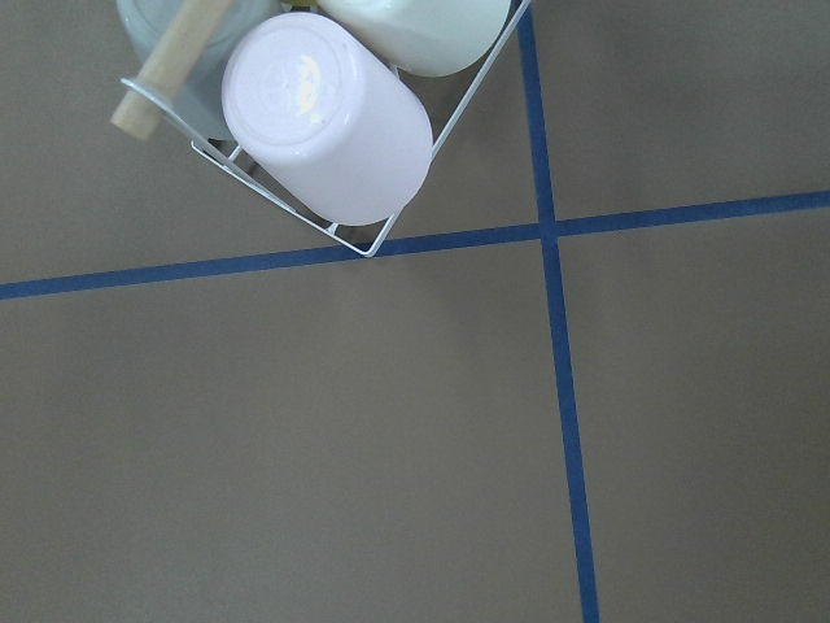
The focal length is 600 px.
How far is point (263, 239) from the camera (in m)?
0.388
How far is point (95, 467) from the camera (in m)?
0.392
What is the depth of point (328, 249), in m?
0.384
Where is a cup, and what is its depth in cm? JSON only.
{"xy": [318, 110], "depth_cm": 22.1}
